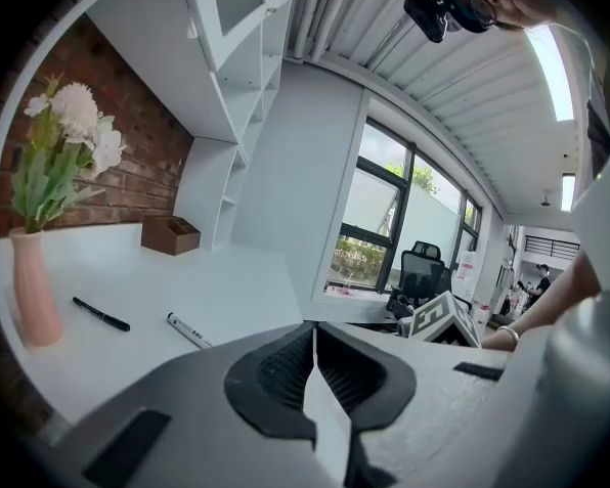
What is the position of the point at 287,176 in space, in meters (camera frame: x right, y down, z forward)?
(-0.159, -0.590, 1.287)

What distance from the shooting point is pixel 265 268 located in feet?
2.147

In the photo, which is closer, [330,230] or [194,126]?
[194,126]

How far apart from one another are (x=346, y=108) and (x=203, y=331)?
201.4 centimetres

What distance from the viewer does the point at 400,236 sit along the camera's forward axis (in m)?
1.944

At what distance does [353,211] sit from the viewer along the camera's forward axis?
5.869 feet

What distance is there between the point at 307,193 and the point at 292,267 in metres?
0.680

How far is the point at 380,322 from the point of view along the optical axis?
5.631 feet

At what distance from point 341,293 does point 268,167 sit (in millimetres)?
1467

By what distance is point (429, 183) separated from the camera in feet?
6.492

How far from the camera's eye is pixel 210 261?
1.757 feet

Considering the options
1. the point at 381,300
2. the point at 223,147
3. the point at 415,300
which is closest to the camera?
the point at 223,147

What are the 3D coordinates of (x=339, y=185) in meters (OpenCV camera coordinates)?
(0.321, -0.556, 1.395)

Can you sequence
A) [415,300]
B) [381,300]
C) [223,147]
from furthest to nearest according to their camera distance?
[381,300], [415,300], [223,147]

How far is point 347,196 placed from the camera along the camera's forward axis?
4.682 ft

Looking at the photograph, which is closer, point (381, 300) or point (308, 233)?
point (308, 233)

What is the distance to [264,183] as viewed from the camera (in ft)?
4.126

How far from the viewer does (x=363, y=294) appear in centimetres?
177.0

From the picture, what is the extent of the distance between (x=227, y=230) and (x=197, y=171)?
1.341 ft

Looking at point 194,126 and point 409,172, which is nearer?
point 194,126

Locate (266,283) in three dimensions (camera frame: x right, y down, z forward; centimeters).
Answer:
(-12.6, 13.0, 49.0)

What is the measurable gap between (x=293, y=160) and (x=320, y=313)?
4.976ft

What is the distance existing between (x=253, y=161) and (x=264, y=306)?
1269 millimetres
